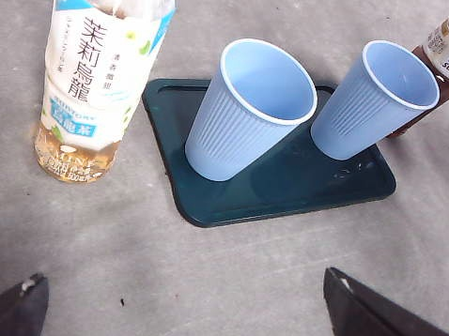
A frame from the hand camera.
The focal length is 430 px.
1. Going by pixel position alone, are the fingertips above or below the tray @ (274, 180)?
below
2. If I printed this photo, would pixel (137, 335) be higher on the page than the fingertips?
no
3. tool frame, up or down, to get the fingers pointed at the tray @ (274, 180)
down
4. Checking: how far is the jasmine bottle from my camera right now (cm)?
23.1
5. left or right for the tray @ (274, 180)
right
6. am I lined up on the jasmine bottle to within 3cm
no
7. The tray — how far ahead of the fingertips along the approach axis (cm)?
29.2
